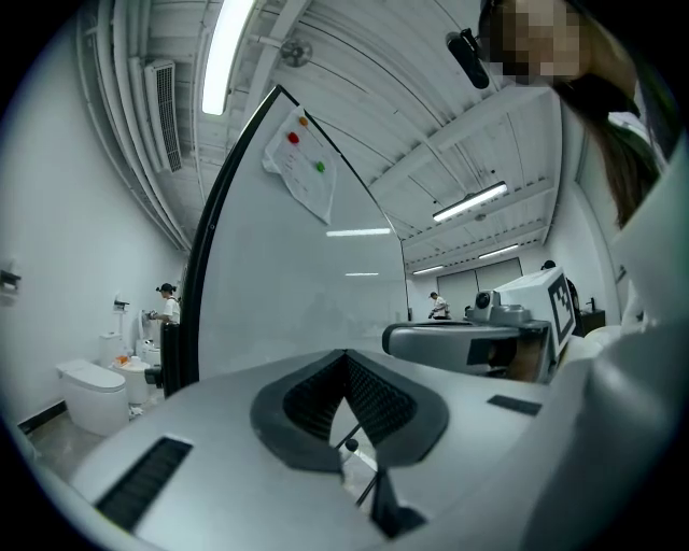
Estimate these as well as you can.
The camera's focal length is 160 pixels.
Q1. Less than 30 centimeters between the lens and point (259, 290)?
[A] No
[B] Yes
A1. B

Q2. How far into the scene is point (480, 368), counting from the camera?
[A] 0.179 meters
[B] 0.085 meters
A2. B

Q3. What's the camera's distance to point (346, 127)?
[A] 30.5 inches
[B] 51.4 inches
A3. B

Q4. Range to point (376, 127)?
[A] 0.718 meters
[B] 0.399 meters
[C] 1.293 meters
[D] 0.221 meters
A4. C

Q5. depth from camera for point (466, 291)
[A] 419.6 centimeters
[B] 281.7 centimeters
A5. A

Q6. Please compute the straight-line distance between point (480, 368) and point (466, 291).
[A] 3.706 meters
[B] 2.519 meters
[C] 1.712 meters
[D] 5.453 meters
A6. D

